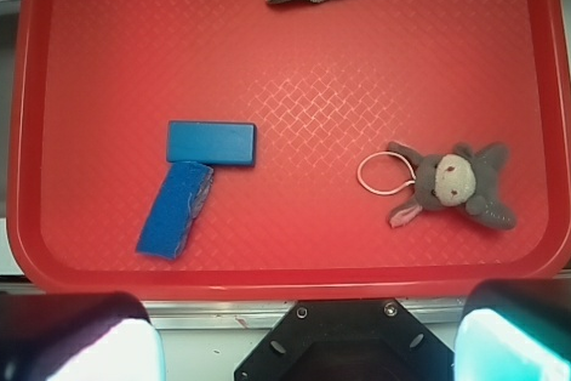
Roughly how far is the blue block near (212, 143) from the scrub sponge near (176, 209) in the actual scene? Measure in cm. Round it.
The blue block near (212, 143) and the scrub sponge near (176, 209) sit about 5 centimeters from each other.
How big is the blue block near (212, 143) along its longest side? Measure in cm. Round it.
The estimate for the length of the blue block near (212, 143) is 6 centimeters.
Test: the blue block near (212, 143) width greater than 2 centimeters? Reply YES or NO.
YES
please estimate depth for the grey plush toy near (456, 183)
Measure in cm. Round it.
From the lens, the grey plush toy near (456, 183) is about 27 centimeters away.
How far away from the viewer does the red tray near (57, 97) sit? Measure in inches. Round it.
The range from the camera to the red tray near (57, 97) is 12 inches.
